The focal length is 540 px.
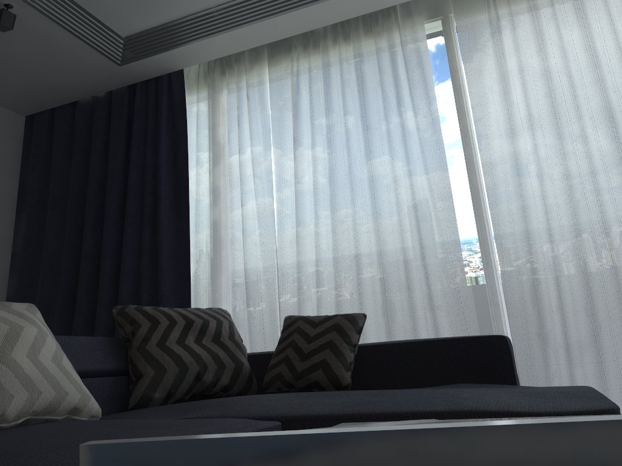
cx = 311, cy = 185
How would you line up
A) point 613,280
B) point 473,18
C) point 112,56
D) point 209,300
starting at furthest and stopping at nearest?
point 112,56 → point 209,300 → point 473,18 → point 613,280

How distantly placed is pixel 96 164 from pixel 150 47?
101cm

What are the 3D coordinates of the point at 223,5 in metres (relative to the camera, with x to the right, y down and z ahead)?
(-0.53, -1.10, 3.27)

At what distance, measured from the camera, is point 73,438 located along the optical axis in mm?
1111

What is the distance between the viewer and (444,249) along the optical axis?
9.68 feet

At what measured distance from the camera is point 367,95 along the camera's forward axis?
3381 millimetres

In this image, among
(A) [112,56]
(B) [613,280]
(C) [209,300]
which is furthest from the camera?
(A) [112,56]

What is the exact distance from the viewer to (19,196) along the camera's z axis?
426 cm

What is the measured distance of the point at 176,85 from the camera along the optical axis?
3956mm

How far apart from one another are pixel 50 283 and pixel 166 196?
1106mm

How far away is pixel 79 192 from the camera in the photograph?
13.2 ft

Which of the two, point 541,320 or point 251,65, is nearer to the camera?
point 541,320

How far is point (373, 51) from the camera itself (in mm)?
3519

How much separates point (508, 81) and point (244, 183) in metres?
1.73

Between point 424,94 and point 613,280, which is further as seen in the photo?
point 424,94

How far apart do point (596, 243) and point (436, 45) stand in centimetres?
155

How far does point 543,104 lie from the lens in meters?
2.94

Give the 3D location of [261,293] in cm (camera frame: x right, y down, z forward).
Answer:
(-31, 67, 333)

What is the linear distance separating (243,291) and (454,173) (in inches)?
58.7

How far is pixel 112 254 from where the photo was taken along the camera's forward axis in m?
3.72

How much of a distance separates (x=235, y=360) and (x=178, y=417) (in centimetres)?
61

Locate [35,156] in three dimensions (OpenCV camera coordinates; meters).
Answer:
(-2.19, -0.23, 4.26)
